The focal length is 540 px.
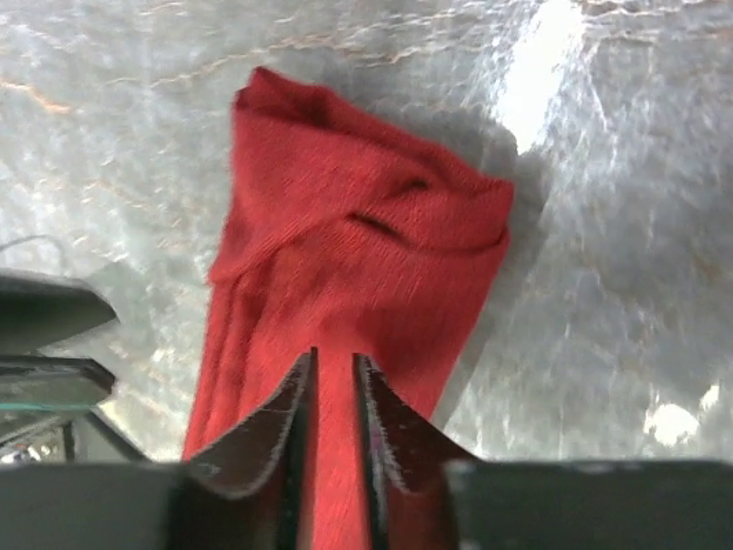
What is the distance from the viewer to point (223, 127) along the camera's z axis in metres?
0.181

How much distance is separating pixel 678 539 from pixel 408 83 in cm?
12.5

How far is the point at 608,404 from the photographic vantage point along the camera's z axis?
136mm

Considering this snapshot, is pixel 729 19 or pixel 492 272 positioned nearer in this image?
pixel 729 19

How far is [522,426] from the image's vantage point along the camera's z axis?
0.153 metres

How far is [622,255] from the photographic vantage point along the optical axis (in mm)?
123

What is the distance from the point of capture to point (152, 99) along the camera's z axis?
198 mm

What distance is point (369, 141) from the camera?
5.36 inches

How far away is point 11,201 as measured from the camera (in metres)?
0.297

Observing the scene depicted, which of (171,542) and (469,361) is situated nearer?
(171,542)

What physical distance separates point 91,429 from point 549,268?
0.324 metres

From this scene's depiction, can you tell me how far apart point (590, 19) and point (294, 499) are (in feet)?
0.351

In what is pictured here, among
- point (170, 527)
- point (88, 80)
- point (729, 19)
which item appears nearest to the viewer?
point (170, 527)

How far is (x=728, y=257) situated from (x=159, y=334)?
8.81 inches

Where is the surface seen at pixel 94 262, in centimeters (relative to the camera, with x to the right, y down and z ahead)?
(-13.7, -0.6, 26.5)

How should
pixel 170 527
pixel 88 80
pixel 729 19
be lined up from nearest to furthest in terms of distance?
pixel 170 527 → pixel 729 19 → pixel 88 80

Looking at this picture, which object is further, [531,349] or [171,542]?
[531,349]

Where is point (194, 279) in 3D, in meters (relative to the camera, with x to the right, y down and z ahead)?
(-0.071, 0.002, 0.219)

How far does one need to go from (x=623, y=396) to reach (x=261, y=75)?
0.124 meters

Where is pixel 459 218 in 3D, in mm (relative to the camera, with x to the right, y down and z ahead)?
(22, -13, 130)

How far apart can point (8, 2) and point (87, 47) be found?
5.9cm

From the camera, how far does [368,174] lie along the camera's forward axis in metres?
0.132

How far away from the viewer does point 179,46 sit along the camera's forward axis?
180 mm
